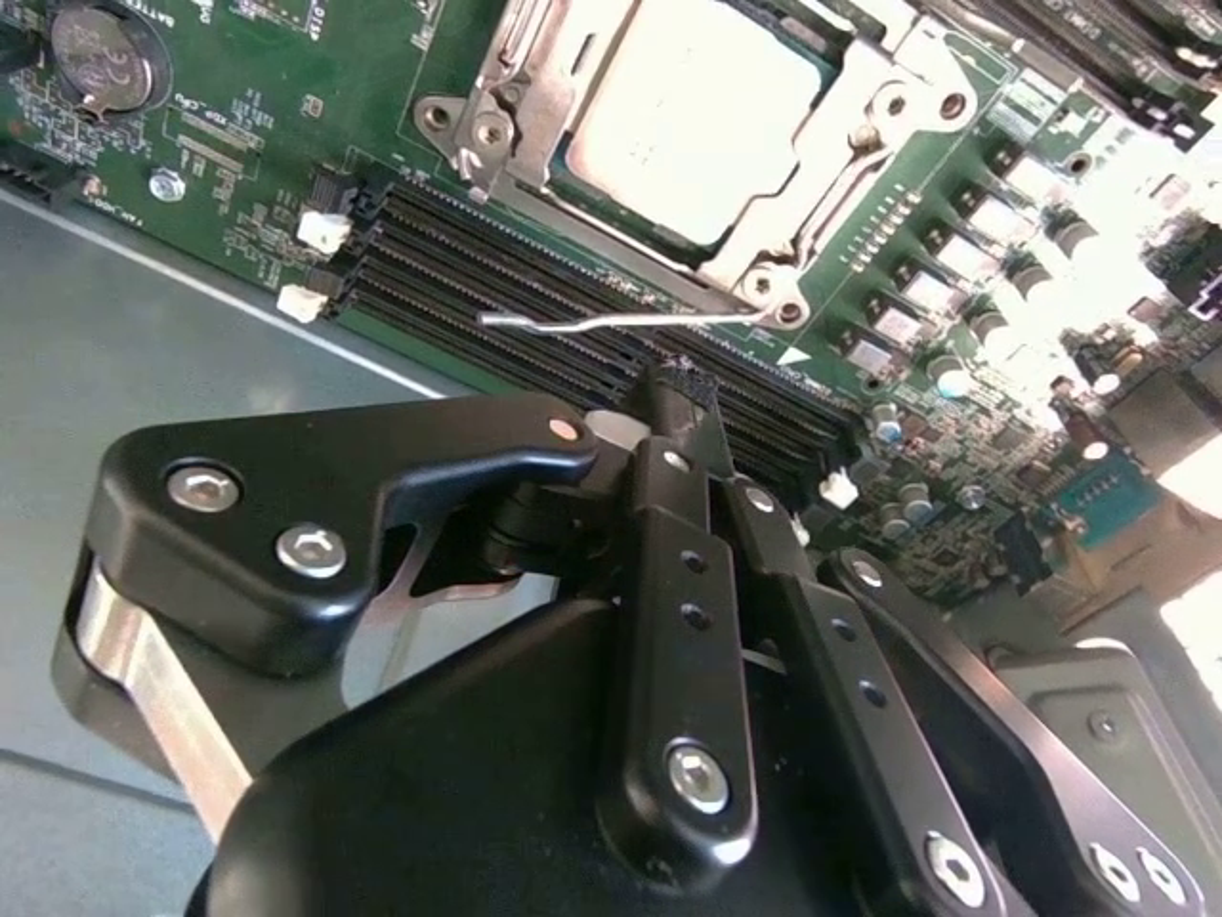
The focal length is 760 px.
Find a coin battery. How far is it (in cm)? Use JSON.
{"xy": [98, 54], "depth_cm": 15.6}
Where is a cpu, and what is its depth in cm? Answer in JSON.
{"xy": [697, 115], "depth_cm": 15.3}
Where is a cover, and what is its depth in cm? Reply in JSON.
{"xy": [842, 163], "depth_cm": 15.8}
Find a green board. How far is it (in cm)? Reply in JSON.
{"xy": [231, 170], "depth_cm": 17.6}
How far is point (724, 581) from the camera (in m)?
0.09
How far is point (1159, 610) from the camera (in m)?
0.19
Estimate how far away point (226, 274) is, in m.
0.19
